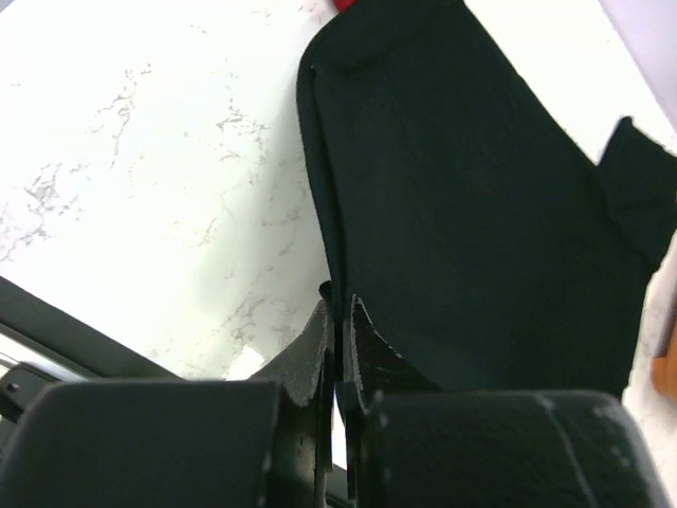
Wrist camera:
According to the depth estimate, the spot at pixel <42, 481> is 2.9cm from the camera.
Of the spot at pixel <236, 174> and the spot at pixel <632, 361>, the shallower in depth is the spot at pixel <236, 174>.
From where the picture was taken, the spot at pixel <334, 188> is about 39.9cm away.
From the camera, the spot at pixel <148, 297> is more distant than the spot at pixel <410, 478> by 31.1cm.
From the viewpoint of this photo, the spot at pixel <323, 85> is 38.9cm away.
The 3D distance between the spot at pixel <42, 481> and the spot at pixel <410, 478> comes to 2.6cm.
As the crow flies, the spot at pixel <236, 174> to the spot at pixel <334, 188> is 9.3cm.
